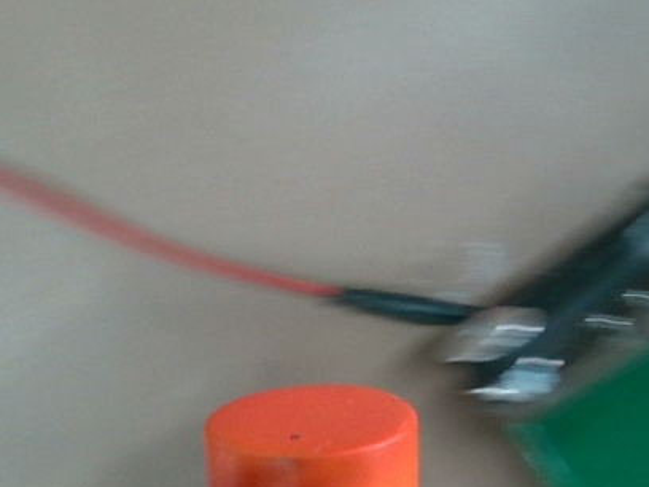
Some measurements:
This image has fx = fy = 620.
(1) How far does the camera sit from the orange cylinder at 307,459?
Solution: 0.112 m
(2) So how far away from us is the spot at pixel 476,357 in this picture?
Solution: 0.184 m
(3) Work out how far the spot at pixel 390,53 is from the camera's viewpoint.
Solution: 0.237 m
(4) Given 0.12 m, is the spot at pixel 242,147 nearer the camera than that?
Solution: No
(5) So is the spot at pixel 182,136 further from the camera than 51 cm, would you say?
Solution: No
